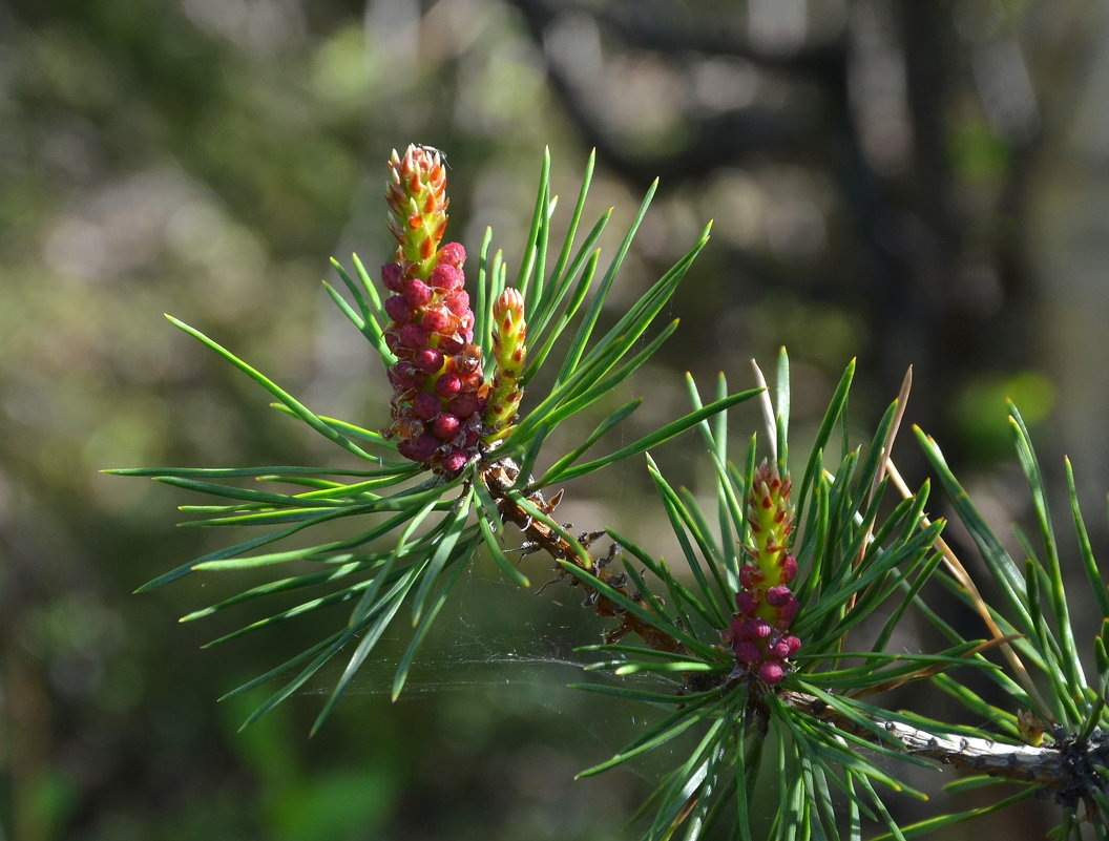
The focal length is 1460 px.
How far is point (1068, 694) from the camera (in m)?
0.200
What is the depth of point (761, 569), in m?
0.189
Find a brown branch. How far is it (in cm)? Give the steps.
Pixel: (574, 556)
Edge pixels: (483, 465), (684, 654)
Apparent size = sqrt((684 - 483)**2 + (654 - 465)**2) = 276 px
True size ~ 3.6 cm
Distance = focal length * true size / apparent size = 1460 * 3.6 / 276 = 19.0 cm
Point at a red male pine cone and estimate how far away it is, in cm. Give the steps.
Pixel: (431, 323)
Edge pixels: (413, 146), (443, 472)
Apparent size = sqrt((443 - 413)**2 + (472 - 146)**2) = 327 px
True size ~ 4.2 cm
Distance = focal length * true size / apparent size = 1460 * 4.2 / 327 = 18.8 cm
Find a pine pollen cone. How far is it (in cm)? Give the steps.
Pixel: (767, 584)
Edge pixels: (762, 681), (771, 466)
Apparent size = sqrt((771 - 762)**2 + (681 - 466)**2) = 215 px
True size ~ 2.8 cm
Distance = focal length * true size / apparent size = 1460 * 2.8 / 215 = 19.0 cm
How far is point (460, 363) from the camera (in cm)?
19.0
